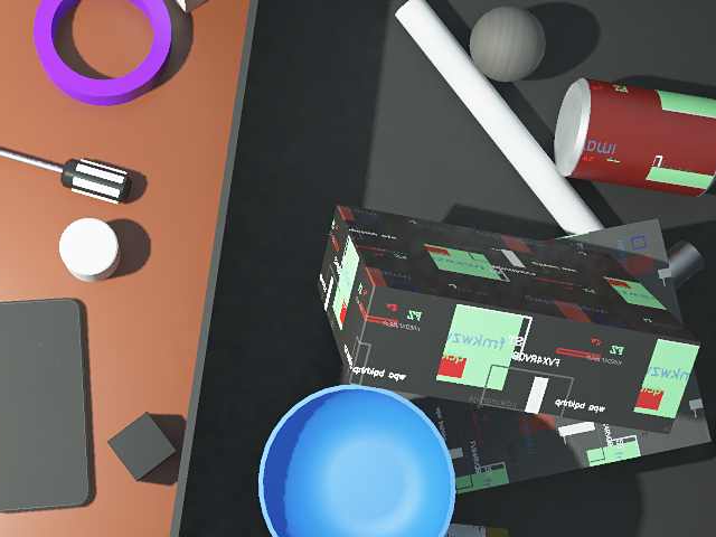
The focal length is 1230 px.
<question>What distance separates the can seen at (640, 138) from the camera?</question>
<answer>about 895 mm</answer>
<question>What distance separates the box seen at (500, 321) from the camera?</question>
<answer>about 702 mm</answer>
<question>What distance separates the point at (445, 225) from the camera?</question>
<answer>about 842 mm</answer>
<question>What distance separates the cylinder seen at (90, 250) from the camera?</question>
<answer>about 868 mm</answer>
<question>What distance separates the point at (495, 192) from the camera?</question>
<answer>about 950 mm</answer>
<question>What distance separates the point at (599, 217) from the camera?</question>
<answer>about 958 mm</answer>
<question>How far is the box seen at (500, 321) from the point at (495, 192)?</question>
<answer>about 265 mm</answer>
